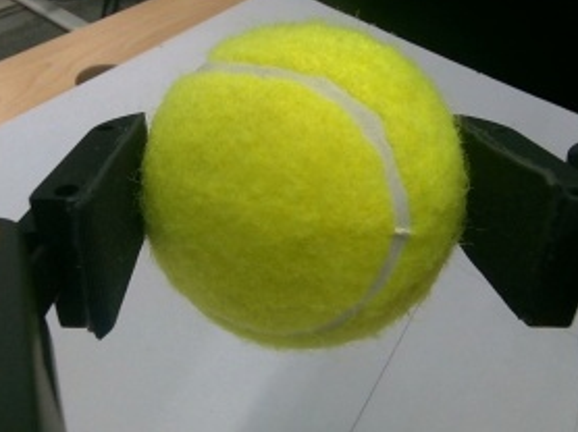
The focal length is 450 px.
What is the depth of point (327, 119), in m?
0.080
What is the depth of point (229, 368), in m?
0.223
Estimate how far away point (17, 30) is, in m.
1.634
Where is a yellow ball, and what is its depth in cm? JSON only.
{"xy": [304, 183], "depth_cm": 7.9}
